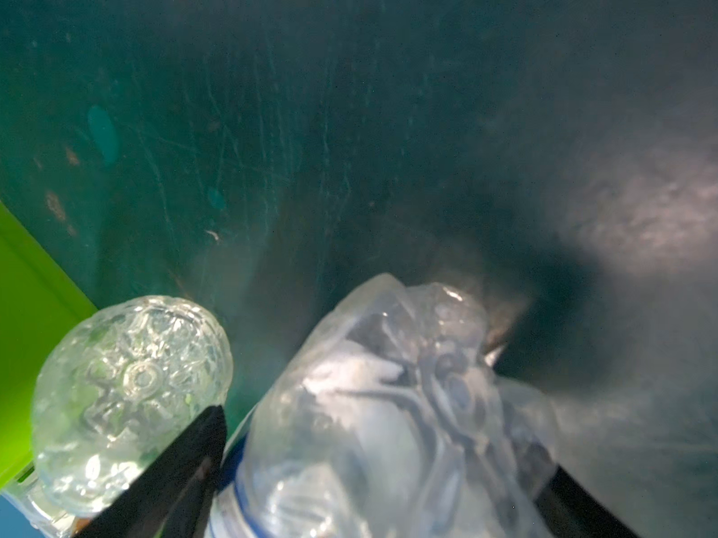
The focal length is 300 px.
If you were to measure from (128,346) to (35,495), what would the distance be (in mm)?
283

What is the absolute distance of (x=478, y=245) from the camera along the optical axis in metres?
0.079

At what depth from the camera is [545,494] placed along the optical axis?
68mm

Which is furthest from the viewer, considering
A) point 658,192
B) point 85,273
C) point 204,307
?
point 85,273

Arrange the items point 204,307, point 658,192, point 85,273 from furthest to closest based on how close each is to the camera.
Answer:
point 85,273 → point 204,307 → point 658,192

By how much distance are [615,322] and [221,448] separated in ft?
0.366

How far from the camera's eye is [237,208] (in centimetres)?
10.2

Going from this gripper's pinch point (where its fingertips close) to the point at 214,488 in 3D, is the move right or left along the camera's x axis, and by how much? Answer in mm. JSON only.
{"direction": "left", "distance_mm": 31}

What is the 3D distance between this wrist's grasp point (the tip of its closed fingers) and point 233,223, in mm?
72

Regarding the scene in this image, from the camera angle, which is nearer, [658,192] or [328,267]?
[658,192]

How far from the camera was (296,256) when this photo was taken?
10.3cm

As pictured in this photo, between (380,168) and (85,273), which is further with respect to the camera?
(85,273)

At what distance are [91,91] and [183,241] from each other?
2.35 inches

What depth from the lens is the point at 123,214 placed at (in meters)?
0.128

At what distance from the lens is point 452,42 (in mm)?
61

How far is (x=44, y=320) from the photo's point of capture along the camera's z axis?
0.528 ft

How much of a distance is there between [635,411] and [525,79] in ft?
0.278

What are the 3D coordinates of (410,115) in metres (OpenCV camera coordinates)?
(0.012, -0.034, 0.070)

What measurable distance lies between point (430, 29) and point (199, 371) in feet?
0.420

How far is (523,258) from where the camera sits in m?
0.077

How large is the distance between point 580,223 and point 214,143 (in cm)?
10.3

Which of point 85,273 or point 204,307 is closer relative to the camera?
point 204,307

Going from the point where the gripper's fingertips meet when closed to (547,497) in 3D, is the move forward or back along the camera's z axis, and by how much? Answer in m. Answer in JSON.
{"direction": "back", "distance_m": 0.031}

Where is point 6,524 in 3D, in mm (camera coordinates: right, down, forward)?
(-701, 475, 598)

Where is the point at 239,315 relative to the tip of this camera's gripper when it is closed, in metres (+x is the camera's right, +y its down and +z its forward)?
(-0.046, -0.025, 0.034)

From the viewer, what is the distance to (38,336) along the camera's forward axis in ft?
0.516

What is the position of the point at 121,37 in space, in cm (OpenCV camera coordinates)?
(-7.6, -6.9, 8.7)
